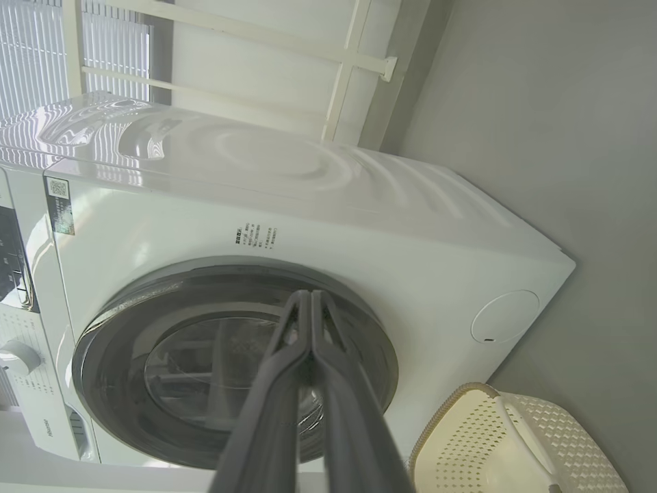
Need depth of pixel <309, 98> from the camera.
About 107.7cm.
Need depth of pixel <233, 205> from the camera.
About 35.3cm.
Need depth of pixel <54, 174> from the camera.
About 31.3cm.
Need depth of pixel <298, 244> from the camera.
About 38.4cm.
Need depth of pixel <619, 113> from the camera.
About 46.1cm.
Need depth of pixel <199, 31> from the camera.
About 92.4cm.
